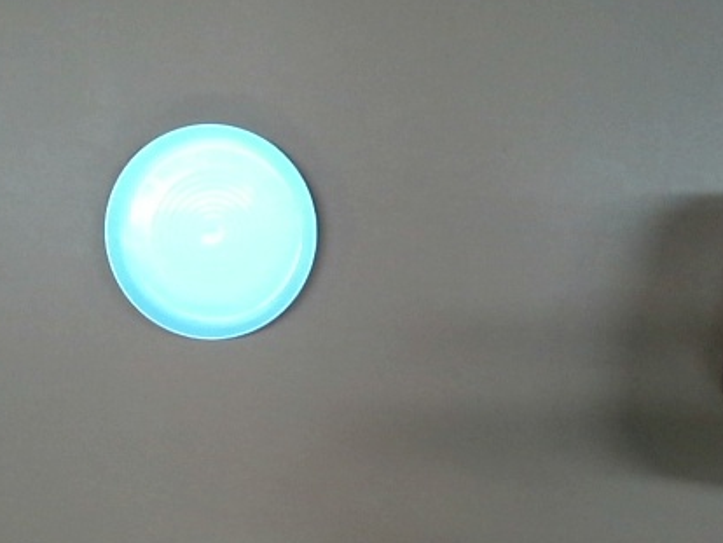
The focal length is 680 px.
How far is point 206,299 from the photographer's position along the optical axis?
597 mm

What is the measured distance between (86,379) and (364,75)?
369 millimetres

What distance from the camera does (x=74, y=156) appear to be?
0.591m

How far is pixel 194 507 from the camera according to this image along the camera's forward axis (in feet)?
1.991

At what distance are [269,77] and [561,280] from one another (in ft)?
1.022

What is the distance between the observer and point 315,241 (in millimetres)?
592

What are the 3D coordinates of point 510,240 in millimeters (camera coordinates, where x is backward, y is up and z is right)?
(-617, 26, 129)

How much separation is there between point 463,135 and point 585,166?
0.359 feet

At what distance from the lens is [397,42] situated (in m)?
0.605

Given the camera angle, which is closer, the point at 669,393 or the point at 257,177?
the point at 257,177

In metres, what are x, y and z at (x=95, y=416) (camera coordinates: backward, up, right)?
(-0.599, -0.134, -0.248)

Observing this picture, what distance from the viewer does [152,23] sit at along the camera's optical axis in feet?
1.941

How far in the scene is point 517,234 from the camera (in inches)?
24.29

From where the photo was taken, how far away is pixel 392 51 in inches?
23.82

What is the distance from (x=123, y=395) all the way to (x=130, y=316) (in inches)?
2.90

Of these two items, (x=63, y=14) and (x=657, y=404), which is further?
(x=657, y=404)

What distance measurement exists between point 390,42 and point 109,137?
0.258 meters

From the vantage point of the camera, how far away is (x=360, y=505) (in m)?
0.616

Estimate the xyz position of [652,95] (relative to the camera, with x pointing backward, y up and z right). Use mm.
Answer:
(-620, 149, 246)

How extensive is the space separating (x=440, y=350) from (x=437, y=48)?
0.262 metres
